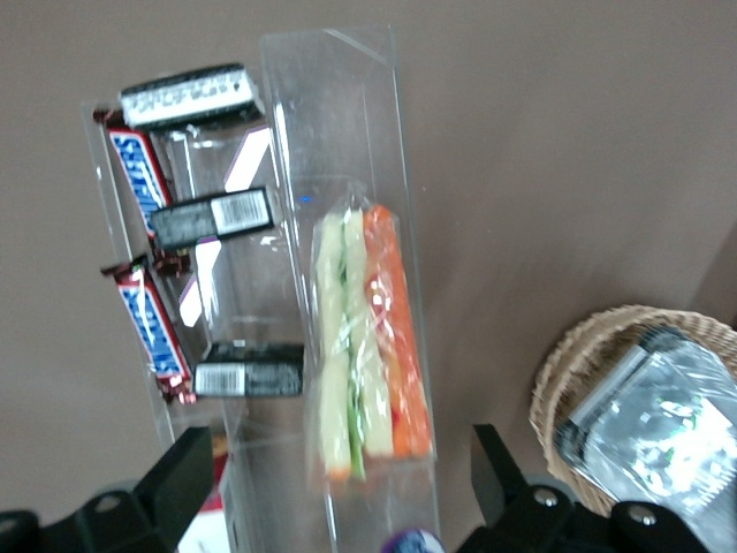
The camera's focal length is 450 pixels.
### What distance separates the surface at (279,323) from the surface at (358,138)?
19.2 centimetres

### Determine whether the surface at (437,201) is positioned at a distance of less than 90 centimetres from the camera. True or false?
true

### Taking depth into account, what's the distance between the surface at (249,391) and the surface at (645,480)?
41.3 centimetres

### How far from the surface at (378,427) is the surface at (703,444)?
43.0 centimetres

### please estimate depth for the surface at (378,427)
20.0 centimetres

